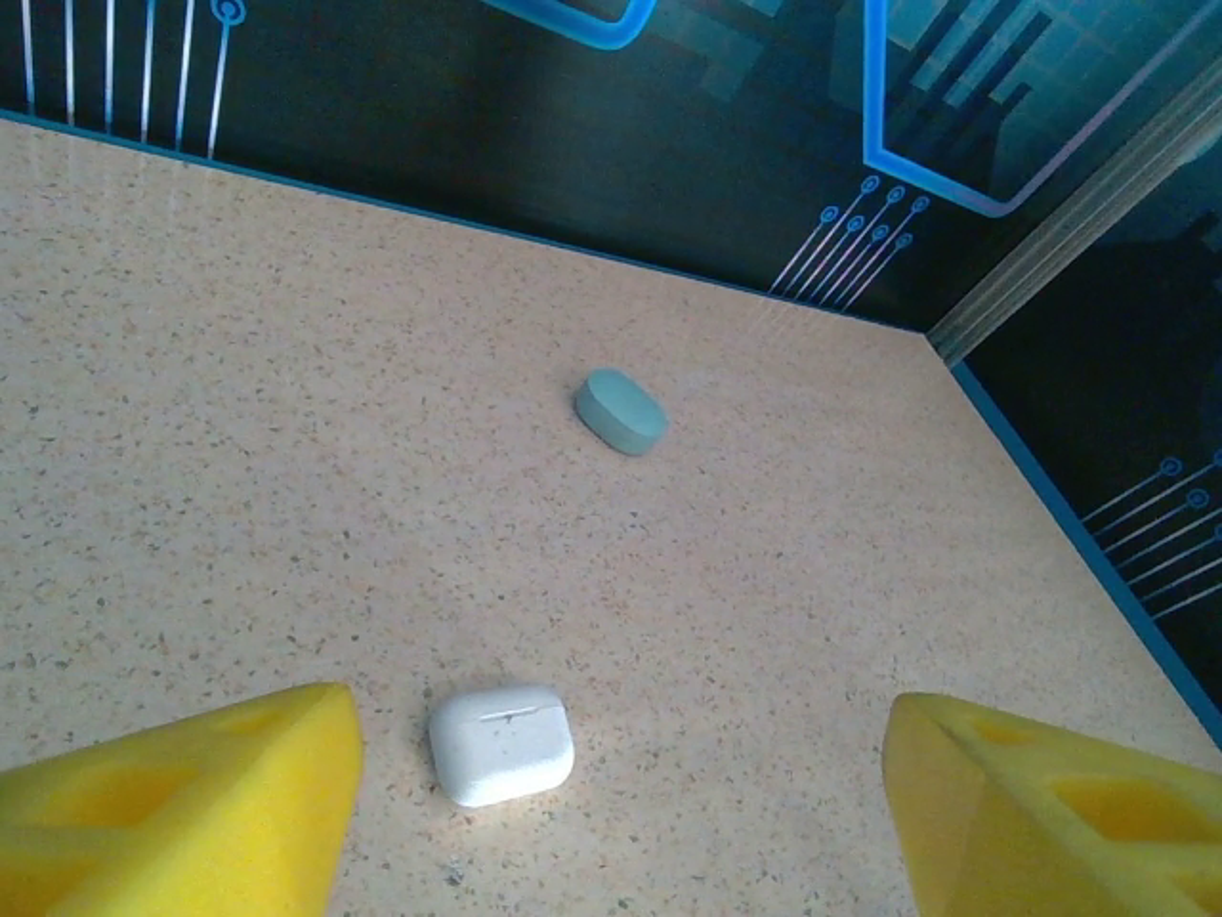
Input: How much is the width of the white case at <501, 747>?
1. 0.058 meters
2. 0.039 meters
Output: 1
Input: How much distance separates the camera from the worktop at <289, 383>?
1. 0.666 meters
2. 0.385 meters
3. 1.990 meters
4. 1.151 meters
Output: 2
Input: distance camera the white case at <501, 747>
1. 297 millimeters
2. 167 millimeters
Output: 1
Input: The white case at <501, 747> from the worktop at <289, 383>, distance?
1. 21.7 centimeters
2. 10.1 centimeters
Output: 1
